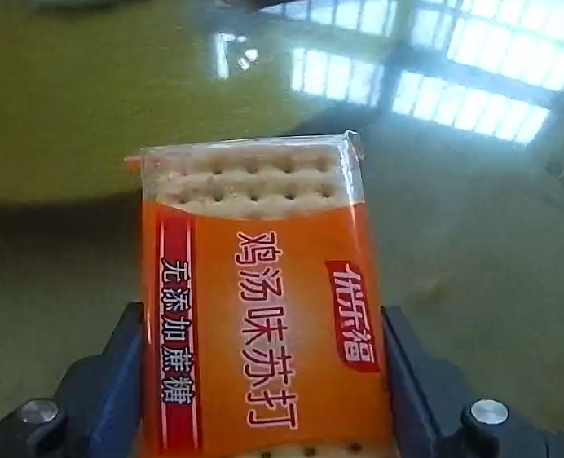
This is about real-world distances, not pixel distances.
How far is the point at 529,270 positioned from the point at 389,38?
0.116 m

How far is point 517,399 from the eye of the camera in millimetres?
147

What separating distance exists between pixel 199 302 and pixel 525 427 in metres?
0.071

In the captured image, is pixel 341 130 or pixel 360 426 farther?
pixel 341 130

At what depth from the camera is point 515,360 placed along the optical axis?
0.153 metres

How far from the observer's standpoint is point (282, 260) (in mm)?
114

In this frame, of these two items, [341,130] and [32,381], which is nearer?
[32,381]

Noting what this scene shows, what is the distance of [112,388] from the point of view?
0.085 m

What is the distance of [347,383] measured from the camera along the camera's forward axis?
0.332ft

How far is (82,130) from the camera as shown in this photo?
17.8 centimetres

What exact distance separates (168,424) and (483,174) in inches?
5.85

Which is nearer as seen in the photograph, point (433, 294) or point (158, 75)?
point (433, 294)

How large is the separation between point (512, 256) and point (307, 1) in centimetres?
14.2

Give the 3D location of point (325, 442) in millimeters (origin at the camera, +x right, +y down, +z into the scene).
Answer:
(9, 43, 95)

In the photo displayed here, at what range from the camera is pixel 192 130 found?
7.01 inches

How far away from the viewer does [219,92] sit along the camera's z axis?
0.187 m

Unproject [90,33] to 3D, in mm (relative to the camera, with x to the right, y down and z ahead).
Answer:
(-87, -87, 203)
